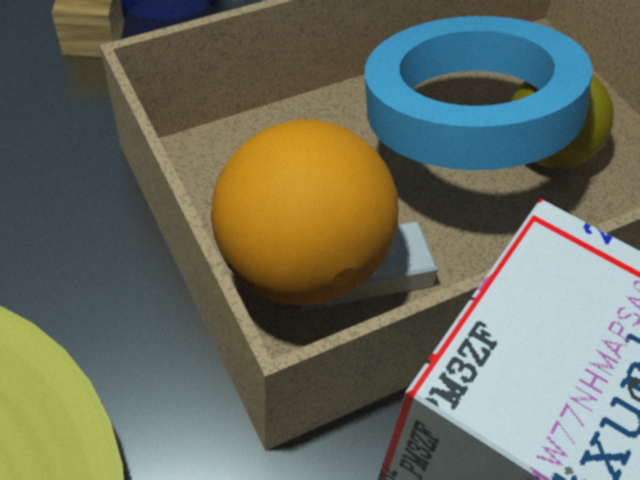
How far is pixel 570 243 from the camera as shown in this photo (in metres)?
0.197

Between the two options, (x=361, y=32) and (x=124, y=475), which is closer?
(x=124, y=475)

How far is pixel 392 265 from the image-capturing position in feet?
1.327

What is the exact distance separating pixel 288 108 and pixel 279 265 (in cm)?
17.8

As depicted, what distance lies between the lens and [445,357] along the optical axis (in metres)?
0.177

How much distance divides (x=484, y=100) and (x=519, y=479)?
1.195ft

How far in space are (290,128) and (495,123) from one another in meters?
0.093

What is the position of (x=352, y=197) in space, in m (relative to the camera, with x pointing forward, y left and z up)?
(0.331, -0.013, 0.017)

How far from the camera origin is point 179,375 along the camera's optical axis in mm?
386

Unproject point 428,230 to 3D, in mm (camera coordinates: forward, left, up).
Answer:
(441, -59, 5)

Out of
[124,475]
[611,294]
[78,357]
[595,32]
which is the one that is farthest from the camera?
[595,32]

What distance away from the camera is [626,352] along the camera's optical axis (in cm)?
18.0

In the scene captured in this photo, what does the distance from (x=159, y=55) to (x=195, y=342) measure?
0.149 meters

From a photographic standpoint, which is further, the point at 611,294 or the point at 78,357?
the point at 78,357

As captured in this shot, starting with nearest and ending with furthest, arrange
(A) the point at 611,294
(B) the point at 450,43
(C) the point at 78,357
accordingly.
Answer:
(A) the point at 611,294
(C) the point at 78,357
(B) the point at 450,43

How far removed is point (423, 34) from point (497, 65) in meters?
0.044

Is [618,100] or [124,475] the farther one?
[618,100]

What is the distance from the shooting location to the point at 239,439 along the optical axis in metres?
0.369

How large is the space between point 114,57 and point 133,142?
0.043 meters

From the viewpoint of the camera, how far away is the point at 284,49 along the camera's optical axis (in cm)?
46.1

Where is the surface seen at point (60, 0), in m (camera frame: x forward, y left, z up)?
(0.488, 0.155, 0.143)

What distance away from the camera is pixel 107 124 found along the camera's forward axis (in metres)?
0.477

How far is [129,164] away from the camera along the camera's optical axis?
18.10 inches
